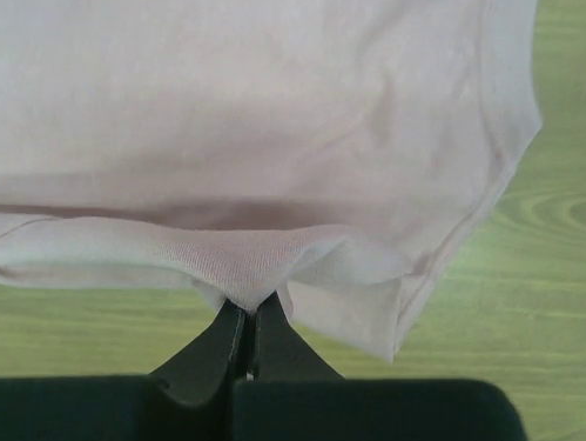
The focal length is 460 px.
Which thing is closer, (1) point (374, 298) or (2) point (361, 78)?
(2) point (361, 78)

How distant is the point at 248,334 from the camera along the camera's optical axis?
0.11 metres

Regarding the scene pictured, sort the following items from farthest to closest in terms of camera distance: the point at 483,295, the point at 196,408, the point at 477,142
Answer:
the point at 483,295, the point at 477,142, the point at 196,408

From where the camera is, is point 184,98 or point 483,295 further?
point 483,295

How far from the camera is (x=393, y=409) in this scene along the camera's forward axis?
0.106 ft

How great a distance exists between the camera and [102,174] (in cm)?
25.0

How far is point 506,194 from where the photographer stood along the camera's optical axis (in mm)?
262

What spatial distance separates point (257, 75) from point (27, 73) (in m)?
0.12

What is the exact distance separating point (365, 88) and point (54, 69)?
162 millimetres

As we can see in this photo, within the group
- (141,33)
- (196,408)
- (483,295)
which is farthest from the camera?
(483,295)

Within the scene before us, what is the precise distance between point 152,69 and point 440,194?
6.65 inches

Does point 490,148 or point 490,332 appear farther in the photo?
point 490,332

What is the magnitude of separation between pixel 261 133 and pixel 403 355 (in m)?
0.16

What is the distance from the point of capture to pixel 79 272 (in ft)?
0.81

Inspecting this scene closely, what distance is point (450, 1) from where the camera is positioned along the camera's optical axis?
0.23 meters

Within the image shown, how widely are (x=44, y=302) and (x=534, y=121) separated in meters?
0.30

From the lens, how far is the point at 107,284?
0.26 metres

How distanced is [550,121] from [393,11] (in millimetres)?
103

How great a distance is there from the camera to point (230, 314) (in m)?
0.12

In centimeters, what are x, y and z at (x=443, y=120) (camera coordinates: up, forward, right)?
(5.3, 24.9, 8.0)

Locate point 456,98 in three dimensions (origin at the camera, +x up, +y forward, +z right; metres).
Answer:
(0.064, 0.247, 0.085)

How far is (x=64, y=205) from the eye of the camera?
25.4cm

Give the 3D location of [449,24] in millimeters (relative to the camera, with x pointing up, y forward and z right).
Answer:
(98, 237, 78)
